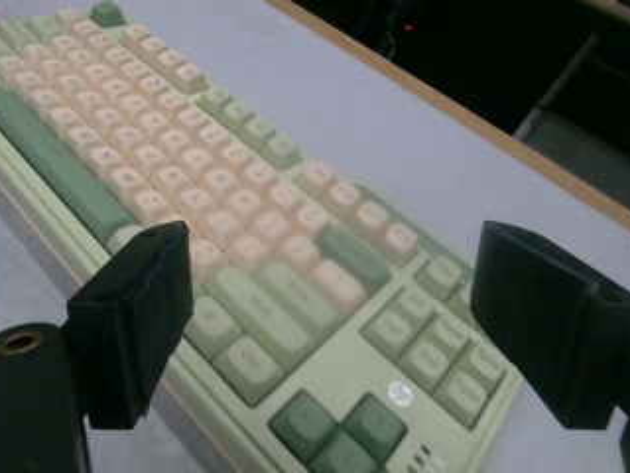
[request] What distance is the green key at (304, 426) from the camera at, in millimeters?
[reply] 147 mm.
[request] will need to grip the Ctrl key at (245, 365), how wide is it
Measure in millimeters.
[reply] 21 mm.
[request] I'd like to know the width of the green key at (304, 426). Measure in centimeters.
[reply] 2 cm.
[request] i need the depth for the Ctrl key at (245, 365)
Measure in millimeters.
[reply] 156 mm.
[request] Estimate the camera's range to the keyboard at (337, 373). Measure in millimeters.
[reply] 171 mm.
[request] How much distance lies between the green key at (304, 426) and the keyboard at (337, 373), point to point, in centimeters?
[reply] 3 cm.
